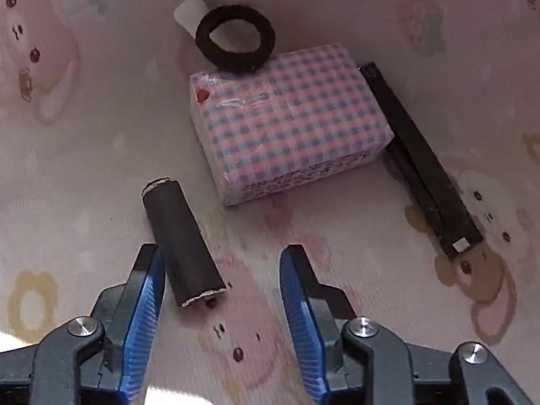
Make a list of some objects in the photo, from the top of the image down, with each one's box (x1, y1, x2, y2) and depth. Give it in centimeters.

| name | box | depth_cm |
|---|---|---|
| black ring | [195, 5, 276, 73] | 15.0 |
| pink checkered box | [190, 45, 393, 205] | 14.4 |
| black plastic strip | [360, 63, 483, 259] | 14.5 |
| black cylinder | [142, 179, 226, 307] | 12.7 |

